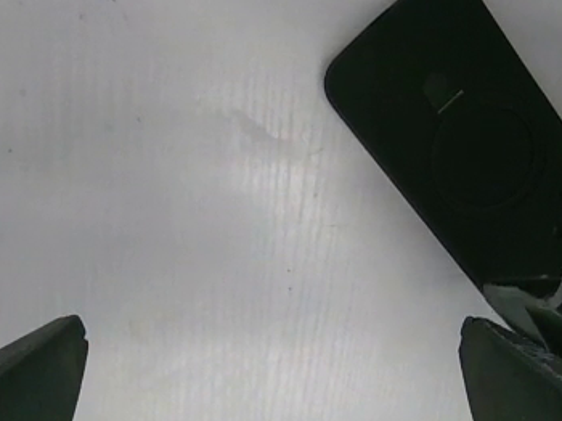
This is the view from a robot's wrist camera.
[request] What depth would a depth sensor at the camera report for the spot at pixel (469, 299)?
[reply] 11.6in
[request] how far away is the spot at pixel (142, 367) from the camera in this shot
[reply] 10.5in
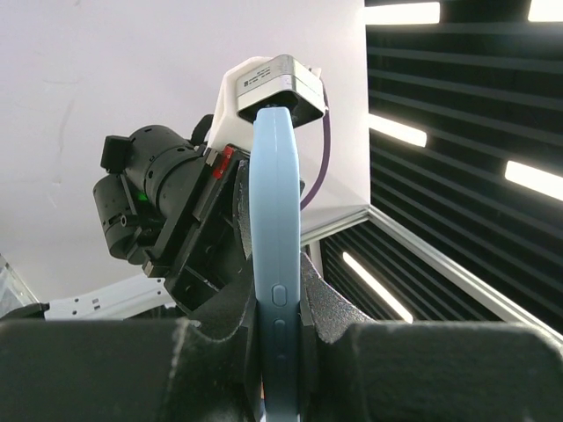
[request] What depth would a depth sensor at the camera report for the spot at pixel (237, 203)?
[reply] 8.0in
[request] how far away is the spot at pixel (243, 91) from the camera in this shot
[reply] 7.6in
